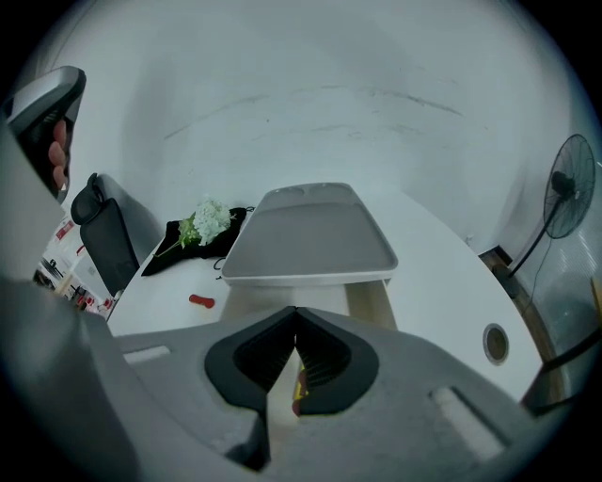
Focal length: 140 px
camera to the grey tray distance pls
Don't guess: give N/A if it isn't shown.
Answer: 17.9 cm.
